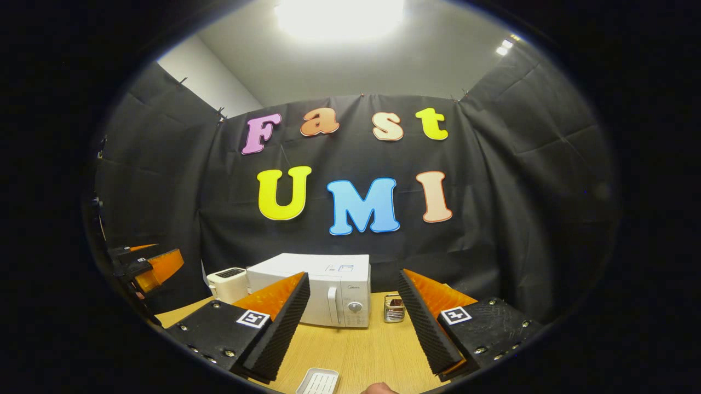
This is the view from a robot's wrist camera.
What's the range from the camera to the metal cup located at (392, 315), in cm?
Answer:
Roughly 47.0 centimetres.
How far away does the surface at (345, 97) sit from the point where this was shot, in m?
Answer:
Roughly 1.013 metres.
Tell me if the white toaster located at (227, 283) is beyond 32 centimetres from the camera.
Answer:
Yes.
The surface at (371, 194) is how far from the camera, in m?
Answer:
Roughly 0.878 metres.
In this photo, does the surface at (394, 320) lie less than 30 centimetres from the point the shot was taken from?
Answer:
No.
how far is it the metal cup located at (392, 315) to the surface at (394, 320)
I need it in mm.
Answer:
Roughly 27 millimetres.
